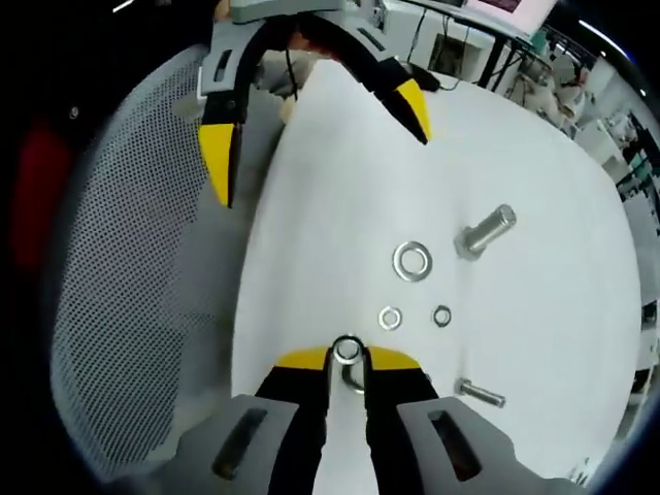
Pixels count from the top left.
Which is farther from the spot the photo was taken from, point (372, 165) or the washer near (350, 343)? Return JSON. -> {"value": "point (372, 165)"}
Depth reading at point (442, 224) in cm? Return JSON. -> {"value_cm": 19.3}
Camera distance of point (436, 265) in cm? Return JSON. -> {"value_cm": 18.0}
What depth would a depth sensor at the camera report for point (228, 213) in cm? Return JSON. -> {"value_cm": 18.5}
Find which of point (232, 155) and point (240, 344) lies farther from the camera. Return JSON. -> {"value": "point (240, 344)"}
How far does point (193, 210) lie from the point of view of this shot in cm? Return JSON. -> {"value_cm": 15.1}
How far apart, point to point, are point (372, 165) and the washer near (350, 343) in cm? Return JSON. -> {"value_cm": 17.4}
